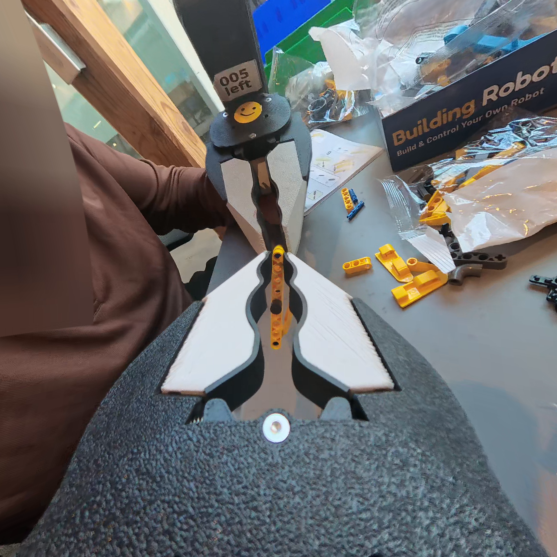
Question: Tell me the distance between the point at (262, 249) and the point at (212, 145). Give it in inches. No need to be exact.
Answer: approximately 5 inches

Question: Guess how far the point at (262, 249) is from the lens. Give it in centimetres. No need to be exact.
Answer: approximately 17 centimetres

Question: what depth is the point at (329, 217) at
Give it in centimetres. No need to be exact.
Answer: approximately 27 centimetres

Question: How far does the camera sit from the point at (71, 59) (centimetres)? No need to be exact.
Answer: approximately 67 centimetres

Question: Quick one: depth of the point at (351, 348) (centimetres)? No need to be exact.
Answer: approximately 8 centimetres

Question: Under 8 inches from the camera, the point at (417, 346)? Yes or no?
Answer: yes

